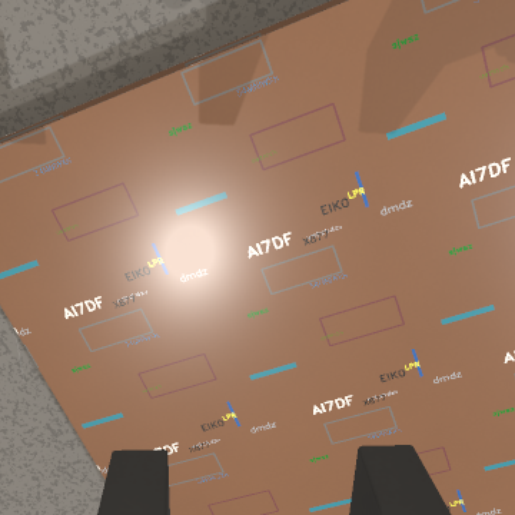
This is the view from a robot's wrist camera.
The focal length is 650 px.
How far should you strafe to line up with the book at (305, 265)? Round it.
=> Right 2 cm.
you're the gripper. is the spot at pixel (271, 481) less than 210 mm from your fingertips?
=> Yes.
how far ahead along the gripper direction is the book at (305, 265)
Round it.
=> 8 cm.
